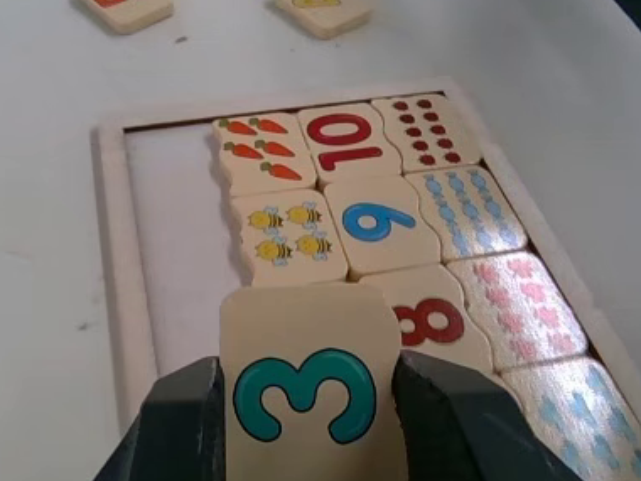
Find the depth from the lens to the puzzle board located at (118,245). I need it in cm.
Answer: 18.8cm
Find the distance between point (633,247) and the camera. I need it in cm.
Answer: 21.3cm
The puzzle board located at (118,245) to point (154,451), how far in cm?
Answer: 12.6cm
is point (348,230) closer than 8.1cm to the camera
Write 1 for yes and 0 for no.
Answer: 0
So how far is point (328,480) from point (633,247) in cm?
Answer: 15.5cm
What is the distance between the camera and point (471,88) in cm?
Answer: 25.7cm
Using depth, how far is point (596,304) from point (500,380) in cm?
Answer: 4.4cm
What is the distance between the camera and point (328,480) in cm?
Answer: 9.4cm
